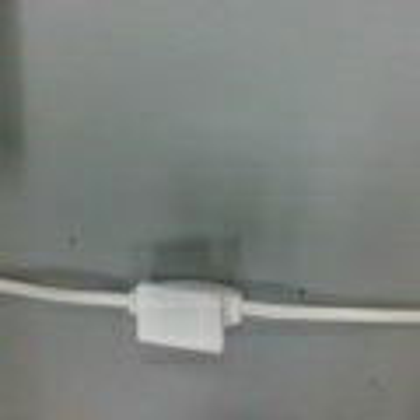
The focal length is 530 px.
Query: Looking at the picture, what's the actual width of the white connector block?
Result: My estimate is 33 millimetres.
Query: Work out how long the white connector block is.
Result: It comes to about 50 millimetres.
